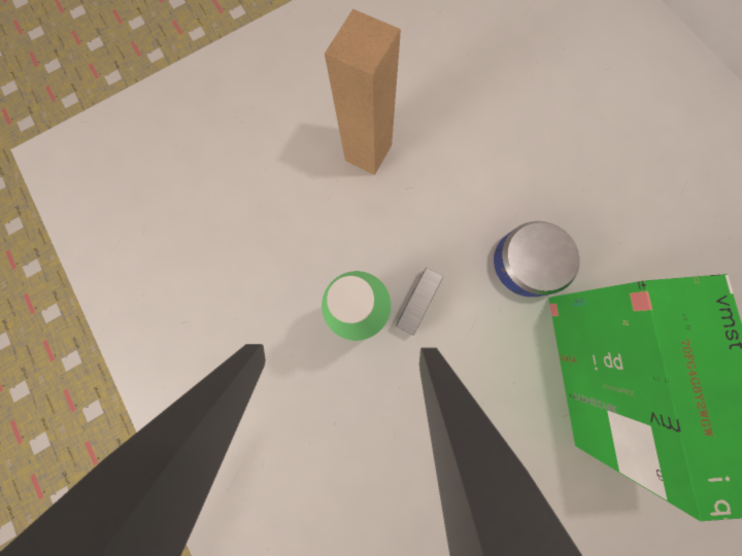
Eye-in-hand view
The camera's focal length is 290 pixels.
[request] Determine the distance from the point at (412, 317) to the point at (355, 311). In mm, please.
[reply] 155
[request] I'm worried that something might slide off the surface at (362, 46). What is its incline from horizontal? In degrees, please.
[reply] 0
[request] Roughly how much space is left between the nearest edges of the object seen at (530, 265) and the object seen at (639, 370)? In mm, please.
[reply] 4
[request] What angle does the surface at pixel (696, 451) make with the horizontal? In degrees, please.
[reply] 0
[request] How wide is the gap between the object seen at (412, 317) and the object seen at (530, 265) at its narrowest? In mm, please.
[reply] 67
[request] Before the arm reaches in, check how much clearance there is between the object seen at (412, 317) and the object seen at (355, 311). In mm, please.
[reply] 13
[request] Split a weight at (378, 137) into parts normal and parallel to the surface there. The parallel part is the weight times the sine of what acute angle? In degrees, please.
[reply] 90
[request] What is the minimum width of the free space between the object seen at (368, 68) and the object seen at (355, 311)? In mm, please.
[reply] 150
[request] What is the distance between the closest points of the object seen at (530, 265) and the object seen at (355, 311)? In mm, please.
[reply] 138
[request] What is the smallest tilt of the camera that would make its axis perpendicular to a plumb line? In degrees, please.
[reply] 80
